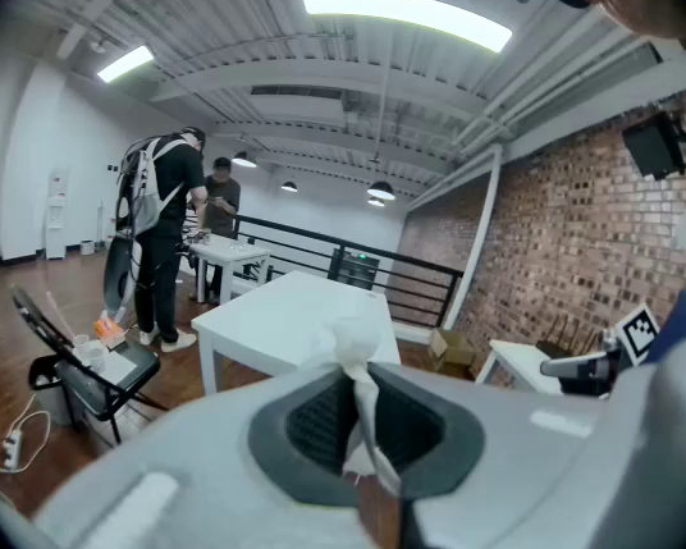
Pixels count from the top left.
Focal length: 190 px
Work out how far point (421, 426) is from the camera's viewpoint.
Roughly 6.6 centimetres.
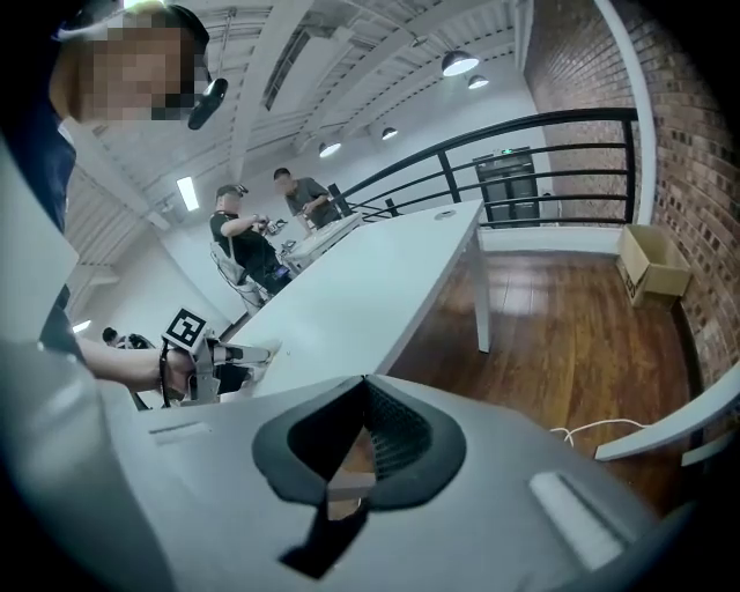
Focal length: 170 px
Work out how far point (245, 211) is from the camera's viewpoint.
Roughly 289.6 centimetres.
